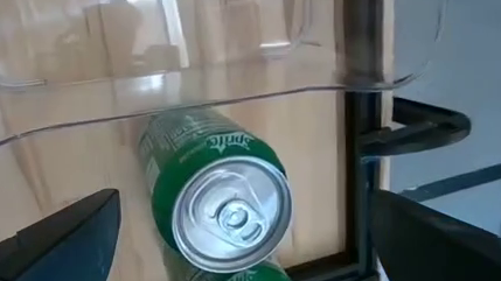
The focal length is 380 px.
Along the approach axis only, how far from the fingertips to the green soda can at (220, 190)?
The green soda can at (220, 190): 40 millimeters.
